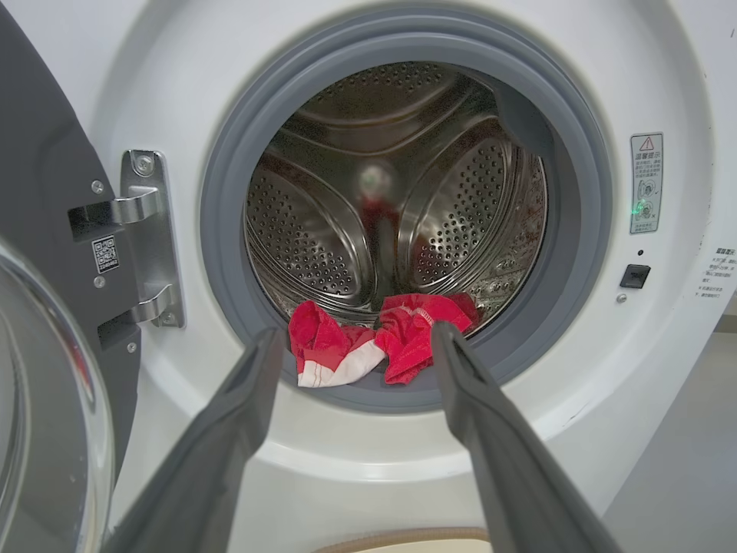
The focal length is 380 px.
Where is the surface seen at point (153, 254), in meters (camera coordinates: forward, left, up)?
(0.271, 0.157, 0.016)

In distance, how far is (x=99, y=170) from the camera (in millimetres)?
205

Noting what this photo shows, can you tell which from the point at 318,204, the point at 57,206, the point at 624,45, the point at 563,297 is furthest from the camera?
the point at 318,204

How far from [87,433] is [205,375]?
0.20m

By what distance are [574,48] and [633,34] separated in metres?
0.04

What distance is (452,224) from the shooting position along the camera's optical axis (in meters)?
0.61

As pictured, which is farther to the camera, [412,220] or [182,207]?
[412,220]

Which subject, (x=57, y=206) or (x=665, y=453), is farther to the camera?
(x=665, y=453)

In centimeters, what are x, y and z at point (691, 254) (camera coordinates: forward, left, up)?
(29.9, -25.9, 1.7)

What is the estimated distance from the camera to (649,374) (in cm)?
34.8

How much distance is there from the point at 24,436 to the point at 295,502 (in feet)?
0.93

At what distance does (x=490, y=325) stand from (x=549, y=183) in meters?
0.15

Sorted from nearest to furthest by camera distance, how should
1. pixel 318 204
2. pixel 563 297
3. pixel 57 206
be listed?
1. pixel 57 206
2. pixel 563 297
3. pixel 318 204

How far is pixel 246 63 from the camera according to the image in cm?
22.7

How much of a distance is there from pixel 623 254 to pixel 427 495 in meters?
0.30

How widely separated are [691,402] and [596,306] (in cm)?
81.8

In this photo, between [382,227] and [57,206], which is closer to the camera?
[57,206]

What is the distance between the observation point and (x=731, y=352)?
42.12 inches

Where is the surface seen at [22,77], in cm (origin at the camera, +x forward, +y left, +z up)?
(15.2, 14.9, 8.6)

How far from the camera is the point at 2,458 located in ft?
0.58

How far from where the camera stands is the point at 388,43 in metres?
0.23

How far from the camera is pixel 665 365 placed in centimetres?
34.5

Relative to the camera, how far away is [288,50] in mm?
227
